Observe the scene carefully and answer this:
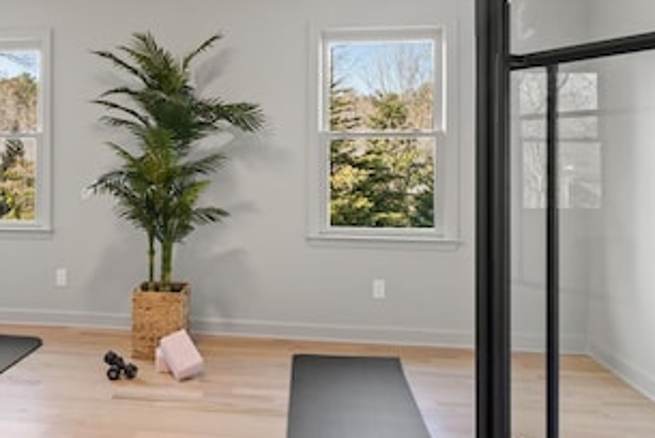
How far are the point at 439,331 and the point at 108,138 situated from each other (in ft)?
8.94

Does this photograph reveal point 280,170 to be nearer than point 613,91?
No

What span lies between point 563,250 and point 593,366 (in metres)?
0.18

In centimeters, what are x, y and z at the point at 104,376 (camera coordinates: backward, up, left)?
(-403, -93, 133)

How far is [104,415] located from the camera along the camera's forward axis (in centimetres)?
345

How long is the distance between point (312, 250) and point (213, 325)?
91 centimetres

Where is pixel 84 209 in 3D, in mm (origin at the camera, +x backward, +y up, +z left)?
(-5001, 65, 1834)

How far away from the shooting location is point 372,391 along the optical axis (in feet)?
13.3

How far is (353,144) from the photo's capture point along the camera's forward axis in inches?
199

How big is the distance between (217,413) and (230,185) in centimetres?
185

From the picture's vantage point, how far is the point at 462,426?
12.1ft

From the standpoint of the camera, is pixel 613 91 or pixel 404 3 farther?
pixel 404 3

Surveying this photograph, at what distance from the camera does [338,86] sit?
5.01 meters

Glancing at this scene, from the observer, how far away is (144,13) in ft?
15.8

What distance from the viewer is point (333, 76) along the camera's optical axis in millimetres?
4999

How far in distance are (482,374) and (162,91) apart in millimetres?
3692

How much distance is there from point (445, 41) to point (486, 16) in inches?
152

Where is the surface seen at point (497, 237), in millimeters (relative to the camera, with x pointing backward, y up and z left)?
(-1230, -24, -272)

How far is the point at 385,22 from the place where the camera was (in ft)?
16.0

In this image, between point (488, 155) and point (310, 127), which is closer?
point (488, 155)

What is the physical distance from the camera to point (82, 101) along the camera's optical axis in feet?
16.1
